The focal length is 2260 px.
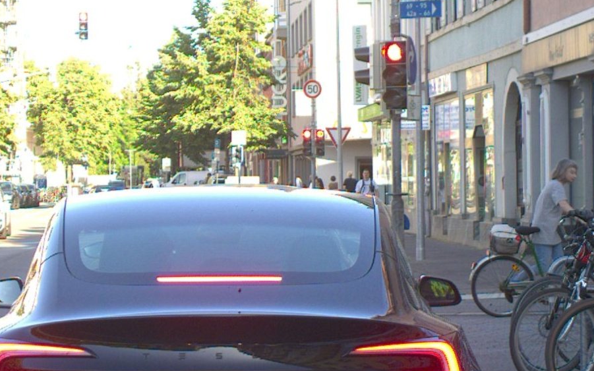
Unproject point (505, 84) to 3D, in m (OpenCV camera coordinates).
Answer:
(4.29, -2.06, 46.60)

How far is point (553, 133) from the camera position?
4045 centimetres

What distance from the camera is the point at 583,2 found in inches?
1479

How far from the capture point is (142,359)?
6.99 m

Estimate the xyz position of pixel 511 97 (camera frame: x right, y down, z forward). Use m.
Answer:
(4.30, -1.75, 45.48)

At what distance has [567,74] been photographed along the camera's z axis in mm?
38614

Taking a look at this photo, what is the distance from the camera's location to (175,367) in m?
6.96

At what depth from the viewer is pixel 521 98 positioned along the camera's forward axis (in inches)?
1756

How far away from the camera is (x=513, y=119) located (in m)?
45.3

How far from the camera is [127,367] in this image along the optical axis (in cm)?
699

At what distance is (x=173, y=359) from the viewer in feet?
22.8
